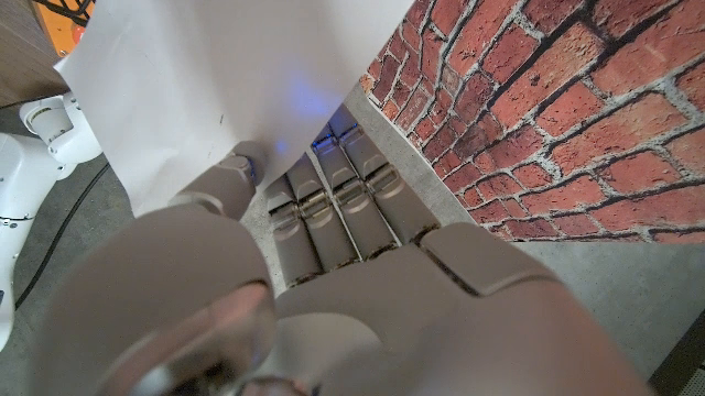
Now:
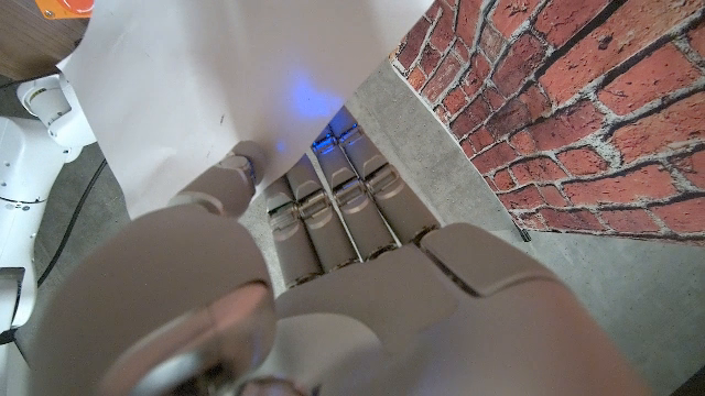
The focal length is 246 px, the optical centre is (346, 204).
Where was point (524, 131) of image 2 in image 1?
[485, 152]
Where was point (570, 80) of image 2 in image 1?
[513, 110]
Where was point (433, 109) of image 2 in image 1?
[407, 136]
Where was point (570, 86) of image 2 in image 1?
[514, 114]
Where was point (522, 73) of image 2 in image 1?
[477, 104]
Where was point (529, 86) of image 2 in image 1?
[484, 114]
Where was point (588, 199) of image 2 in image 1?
[542, 208]
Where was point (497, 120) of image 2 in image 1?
[462, 144]
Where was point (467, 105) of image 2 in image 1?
[436, 132]
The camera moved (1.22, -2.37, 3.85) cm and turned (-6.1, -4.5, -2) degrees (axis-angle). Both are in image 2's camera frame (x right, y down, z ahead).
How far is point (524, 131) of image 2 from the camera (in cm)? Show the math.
In image 1: (485, 152)
Lens distortion: small
With the camera's turn undone = (485, 152) rotated by (6.1, 4.5, 2) degrees = (519, 126)
Disparity in x = 519 - 524 = -5 px, too small to triangulate
Estimated depth ~ 55.4 cm
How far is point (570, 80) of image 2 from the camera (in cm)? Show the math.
In image 1: (513, 110)
Lens distortion: small, but non-square pixels can throw off triangulation
Estimated depth ~ 38.7 cm
